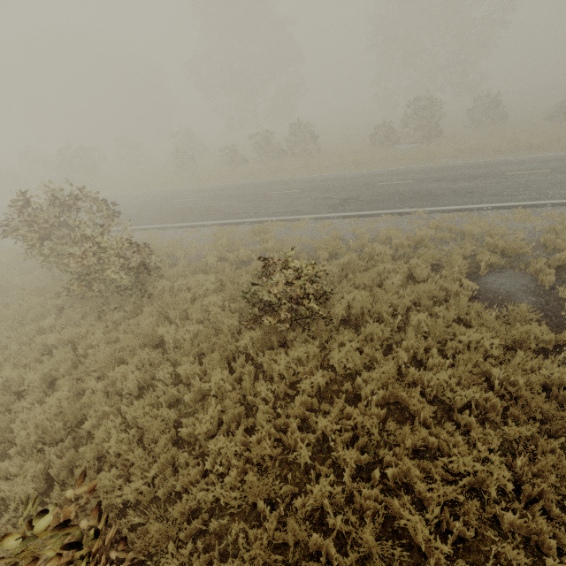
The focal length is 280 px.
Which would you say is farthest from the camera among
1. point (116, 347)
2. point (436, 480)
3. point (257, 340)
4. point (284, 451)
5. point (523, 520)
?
point (116, 347)

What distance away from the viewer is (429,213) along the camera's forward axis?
11.3 meters

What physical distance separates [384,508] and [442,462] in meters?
1.03

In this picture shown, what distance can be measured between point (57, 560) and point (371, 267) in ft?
26.4

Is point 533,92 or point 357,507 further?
point 533,92

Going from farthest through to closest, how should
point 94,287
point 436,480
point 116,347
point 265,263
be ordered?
point 94,287 → point 116,347 → point 265,263 → point 436,480

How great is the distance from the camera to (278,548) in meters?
3.66

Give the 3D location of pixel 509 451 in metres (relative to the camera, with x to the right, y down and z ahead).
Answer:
(3.40, 2.52, 4.24)

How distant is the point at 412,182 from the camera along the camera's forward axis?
46.2 feet

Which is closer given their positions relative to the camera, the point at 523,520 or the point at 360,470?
the point at 523,520

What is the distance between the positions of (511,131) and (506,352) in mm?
24623

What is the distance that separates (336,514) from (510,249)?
8.18m

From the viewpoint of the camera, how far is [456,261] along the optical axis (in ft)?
25.0

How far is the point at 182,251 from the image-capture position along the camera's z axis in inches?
419

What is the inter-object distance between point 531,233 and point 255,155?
2414cm

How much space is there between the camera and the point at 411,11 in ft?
112

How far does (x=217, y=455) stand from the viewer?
15.2 feet

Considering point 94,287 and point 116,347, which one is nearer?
point 116,347

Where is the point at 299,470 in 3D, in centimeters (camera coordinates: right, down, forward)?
(25, 290, 439)

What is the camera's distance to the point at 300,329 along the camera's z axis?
638 cm
